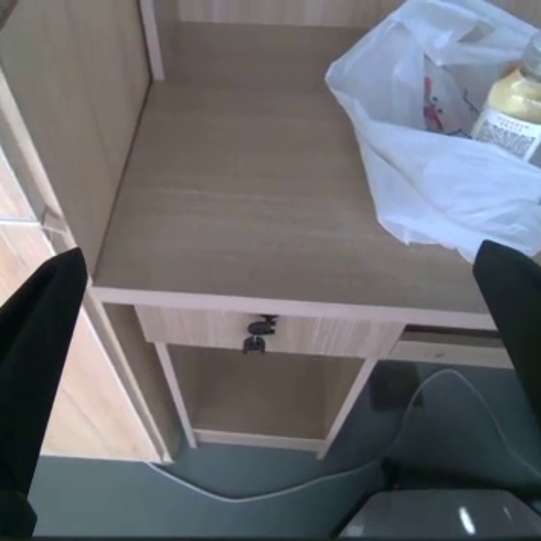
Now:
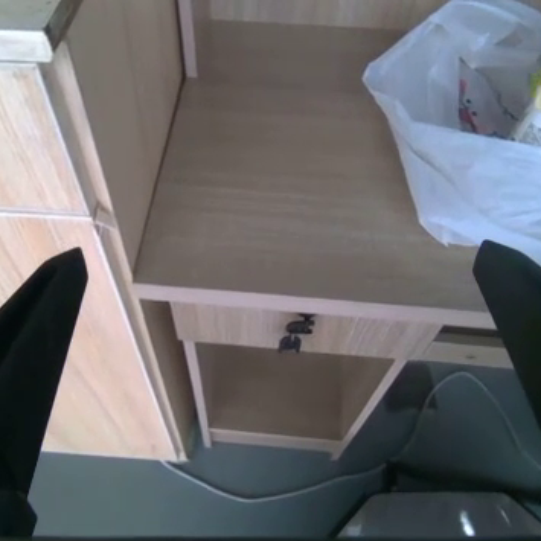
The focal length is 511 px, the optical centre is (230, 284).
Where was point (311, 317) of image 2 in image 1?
[273, 318]
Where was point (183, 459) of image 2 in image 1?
[167, 460]
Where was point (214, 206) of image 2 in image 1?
[176, 208]
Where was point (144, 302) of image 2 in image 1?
[107, 305]
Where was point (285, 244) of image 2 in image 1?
[246, 245]
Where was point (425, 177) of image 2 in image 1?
[384, 176]
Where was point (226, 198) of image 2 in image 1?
[188, 200]
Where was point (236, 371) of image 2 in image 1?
[220, 371]
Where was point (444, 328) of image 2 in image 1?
[408, 327]
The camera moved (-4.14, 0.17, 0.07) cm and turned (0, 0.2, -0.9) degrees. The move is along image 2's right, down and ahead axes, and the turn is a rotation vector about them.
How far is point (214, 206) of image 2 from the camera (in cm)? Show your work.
In image 1: (176, 208)
Lens distortion: small
Corrected for the turn = (176, 208) rotated by (0, -0.2, 0.9) degrees = (175, 207)
Parallax in x = 175 - 214 = -39 px
Pixels from centre = 175 - 230 = -55 px
Depth = (focal length * move right - pixels from centre * move ahead) / parallax = (511 * (-4.14) - (-55) * 0.07) / (-39) = (-2115.54 - (-3.85)) / (-39) = -2111.69 / (-39) = 54.1 cm
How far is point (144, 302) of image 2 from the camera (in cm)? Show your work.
In image 1: (107, 305)
Lens distortion: small
Corrected for the turn = (107, 305) rotated by (0, -0.2, 0.9) degrees = (105, 303)
Parallax in x = 105 - 144 = -39 px
Pixels from centre = 105 - 230 = -125 px
Depth = (focal length * move right - pixels from centre * move ahead) / parallax = (511 * (-4.14) - (-125) * 0.07) / (-39) = (-2115.54 - (-8.75)) / (-39) = -2106.79 / (-39) = 54.0 cm
